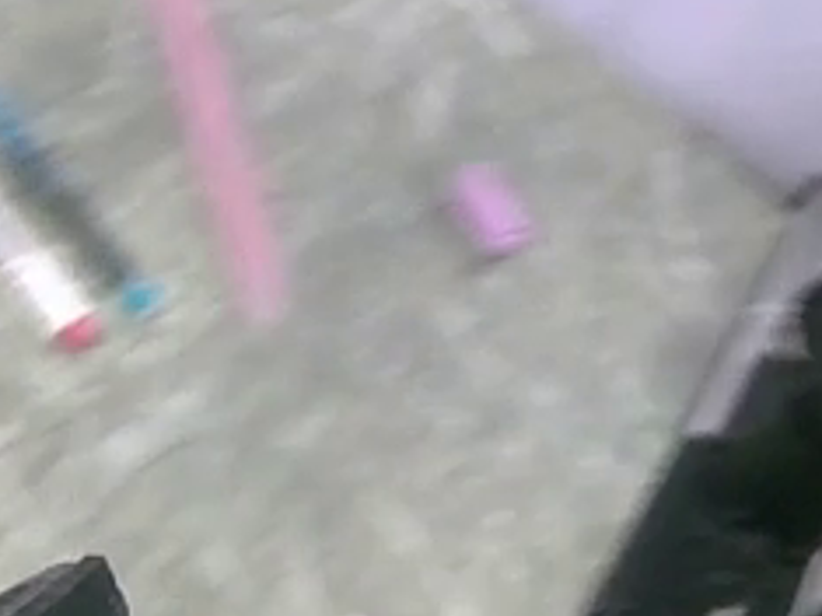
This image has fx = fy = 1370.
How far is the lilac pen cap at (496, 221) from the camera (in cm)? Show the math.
Real span ~ 4.7 cm
Endpoints: (462, 170), (516, 251)
Span in the image = sqrt((516 - 462)**2 + (251 - 170)**2) = 97 px
Distance = focal length * real span / span in the image = 1370 * 4.7 / 97 = 66.4 cm
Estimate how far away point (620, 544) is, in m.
0.583
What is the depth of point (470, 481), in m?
0.559
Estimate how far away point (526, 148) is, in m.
0.709
